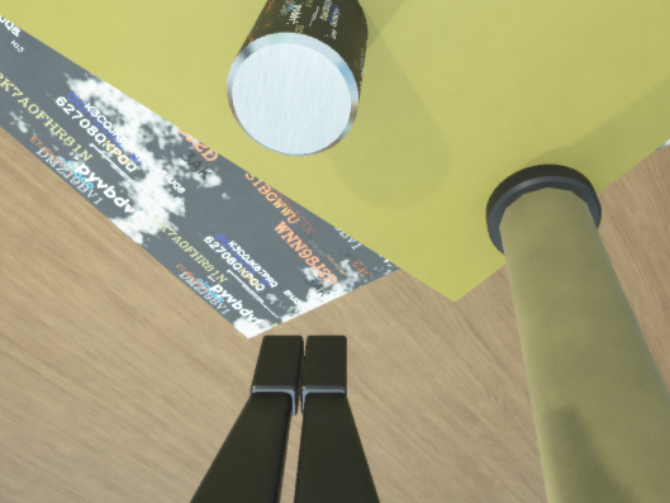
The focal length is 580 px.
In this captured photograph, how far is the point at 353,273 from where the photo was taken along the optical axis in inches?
21.78

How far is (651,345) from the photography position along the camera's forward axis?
1542 millimetres

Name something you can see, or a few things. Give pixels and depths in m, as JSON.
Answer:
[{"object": "can", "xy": [300, 69], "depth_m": 0.311}]

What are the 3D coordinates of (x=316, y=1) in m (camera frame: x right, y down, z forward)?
(-0.011, -0.146, 0.342)

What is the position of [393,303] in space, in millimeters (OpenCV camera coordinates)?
(154, 137, 1529)

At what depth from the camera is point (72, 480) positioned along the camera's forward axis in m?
2.340

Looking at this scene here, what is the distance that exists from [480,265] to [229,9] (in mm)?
302

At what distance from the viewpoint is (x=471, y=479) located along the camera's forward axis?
2.070m

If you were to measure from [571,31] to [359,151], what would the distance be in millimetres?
174

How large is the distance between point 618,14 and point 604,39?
0.017m

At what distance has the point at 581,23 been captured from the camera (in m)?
0.386

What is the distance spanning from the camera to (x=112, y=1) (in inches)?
16.07

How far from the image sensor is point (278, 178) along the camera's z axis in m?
0.491

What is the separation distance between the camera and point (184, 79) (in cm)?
44.1
